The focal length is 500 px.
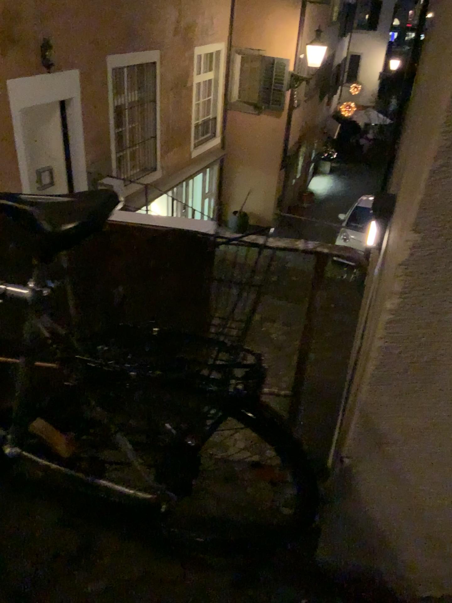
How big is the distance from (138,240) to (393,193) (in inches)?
41.9

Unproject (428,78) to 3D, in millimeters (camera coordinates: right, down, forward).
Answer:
(398, -424, 978)

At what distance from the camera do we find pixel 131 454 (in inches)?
45.8

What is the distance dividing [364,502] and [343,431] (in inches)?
8.4

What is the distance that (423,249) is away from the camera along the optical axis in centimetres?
86

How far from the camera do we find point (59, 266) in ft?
4.09

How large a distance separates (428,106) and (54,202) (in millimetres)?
696

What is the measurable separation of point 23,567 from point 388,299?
3.91 feet

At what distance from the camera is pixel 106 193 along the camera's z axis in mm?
823

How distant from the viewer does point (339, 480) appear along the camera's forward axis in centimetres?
121

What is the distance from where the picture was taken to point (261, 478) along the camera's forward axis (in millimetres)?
1505

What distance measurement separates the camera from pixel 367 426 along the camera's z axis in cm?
110

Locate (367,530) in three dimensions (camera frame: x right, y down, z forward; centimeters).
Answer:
(35, 58, 125)

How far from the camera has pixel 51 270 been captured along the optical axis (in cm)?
125

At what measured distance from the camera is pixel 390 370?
3.30 feet

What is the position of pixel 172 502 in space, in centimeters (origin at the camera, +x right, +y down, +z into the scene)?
(-16, 63, 152)
